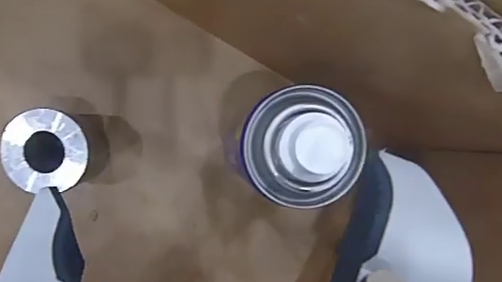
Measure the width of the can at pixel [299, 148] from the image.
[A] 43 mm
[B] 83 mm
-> A
